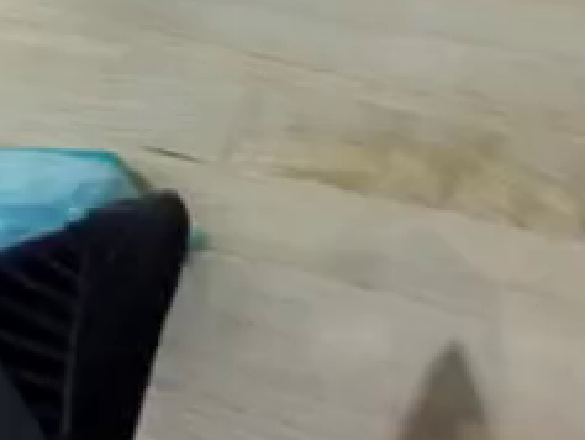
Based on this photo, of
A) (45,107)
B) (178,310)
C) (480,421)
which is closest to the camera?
(480,421)

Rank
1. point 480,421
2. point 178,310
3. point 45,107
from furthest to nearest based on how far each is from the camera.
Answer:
point 45,107 → point 178,310 → point 480,421

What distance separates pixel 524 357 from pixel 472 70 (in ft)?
0.49

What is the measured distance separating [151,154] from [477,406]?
214 mm

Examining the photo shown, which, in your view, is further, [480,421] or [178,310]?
[178,310]

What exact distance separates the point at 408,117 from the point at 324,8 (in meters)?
0.08

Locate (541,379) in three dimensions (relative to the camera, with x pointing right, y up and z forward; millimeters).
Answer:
(112, -71, 403)

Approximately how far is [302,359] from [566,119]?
0.17 metres

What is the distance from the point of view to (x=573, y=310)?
408 millimetres

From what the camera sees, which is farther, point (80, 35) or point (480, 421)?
point (80, 35)

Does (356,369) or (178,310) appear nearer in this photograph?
(356,369)

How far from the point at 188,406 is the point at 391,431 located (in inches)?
3.84

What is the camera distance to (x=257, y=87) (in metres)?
0.48

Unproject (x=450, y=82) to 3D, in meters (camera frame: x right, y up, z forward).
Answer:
(0.082, 0.071, 0.457)

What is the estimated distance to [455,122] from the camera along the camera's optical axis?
1.477 ft

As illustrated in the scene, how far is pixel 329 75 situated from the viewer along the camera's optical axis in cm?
47.6

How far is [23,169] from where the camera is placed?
1.443 ft

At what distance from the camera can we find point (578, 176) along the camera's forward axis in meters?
0.42

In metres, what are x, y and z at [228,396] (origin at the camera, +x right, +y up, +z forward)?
(-0.029, -0.083, 0.440)

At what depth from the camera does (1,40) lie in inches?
21.18

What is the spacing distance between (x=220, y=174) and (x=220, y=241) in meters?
0.04

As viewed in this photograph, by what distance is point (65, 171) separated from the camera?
43.7 cm

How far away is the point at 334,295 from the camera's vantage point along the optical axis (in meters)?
0.44
